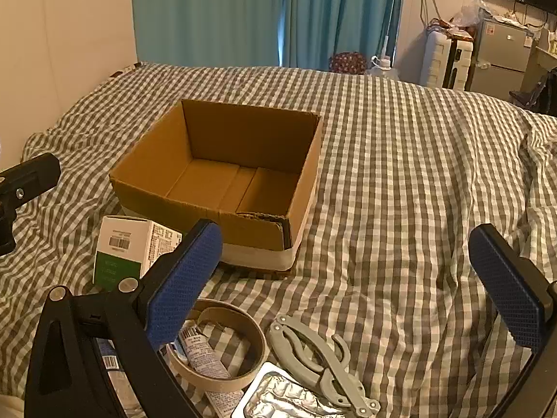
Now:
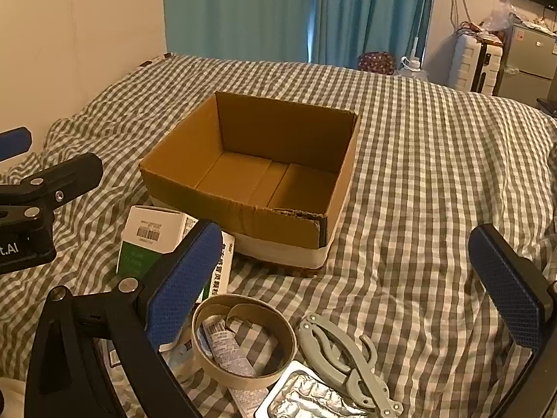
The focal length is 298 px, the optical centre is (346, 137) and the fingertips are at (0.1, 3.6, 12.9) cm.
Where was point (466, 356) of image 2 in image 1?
[441, 351]
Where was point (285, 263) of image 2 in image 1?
[255, 267]
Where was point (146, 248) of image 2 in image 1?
[118, 257]
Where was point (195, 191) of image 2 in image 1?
[164, 199]
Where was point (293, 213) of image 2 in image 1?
[255, 216]
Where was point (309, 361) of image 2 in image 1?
[282, 363]
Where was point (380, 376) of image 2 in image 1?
[354, 375]
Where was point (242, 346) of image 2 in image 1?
[215, 350]
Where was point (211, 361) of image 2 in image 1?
[186, 366]
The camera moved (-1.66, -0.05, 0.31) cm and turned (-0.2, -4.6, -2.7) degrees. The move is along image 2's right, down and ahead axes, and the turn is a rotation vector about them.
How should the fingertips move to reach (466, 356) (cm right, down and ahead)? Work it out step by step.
In image 1: (441, 351)
Lens distortion: too large to triangulate
Estimated depth ≈ 21.7 cm
Right of the camera ≈ 11.9 cm
Down from the camera ≈ 21.7 cm
From the fingertips = (right, down, depth) - fingertips = (11.9, 21.7, 21.7) - (0.1, 3.6, 12.9) = (11.8, 18.1, 8.8) cm
Is that point where the fingertips would close? no
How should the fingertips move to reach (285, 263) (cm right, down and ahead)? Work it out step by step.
In image 1: (255, 267)
Lens distortion: too large to triangulate
Estimated depth ≈ 29.6 cm
Right of the camera ≈ -6.5 cm
Down from the camera ≈ 13.6 cm
From the fingertips = (right, down, depth) - fingertips = (-6.5, 13.6, 29.6) - (0.1, 3.6, 12.9) = (-6.6, 10.0, 16.7) cm
Is that point where the fingertips would close? no
